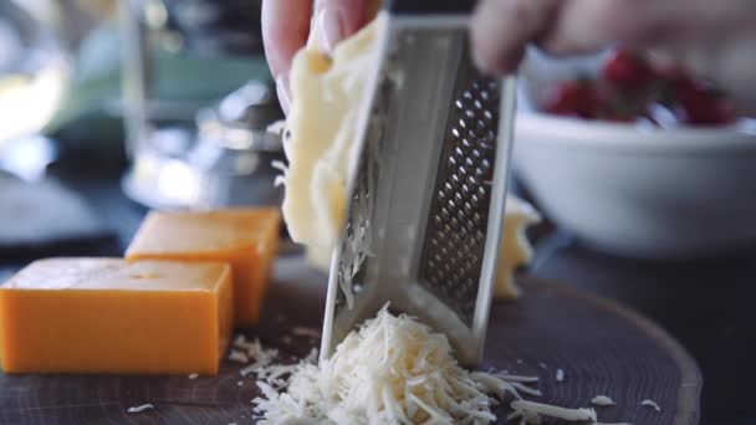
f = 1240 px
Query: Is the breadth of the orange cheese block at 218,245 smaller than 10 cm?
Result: Yes.
